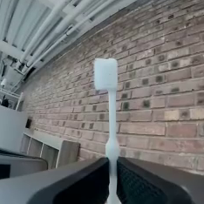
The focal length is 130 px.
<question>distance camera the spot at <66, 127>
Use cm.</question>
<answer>100.6 cm.</answer>
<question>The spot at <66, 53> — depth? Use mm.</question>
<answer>1643 mm.</answer>
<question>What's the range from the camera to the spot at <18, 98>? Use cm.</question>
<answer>270.1 cm.</answer>
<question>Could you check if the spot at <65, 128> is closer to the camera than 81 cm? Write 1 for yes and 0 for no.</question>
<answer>0</answer>
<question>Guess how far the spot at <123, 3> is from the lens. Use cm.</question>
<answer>103.1 cm.</answer>
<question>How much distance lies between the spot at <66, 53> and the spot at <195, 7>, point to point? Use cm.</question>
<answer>148.6 cm.</answer>
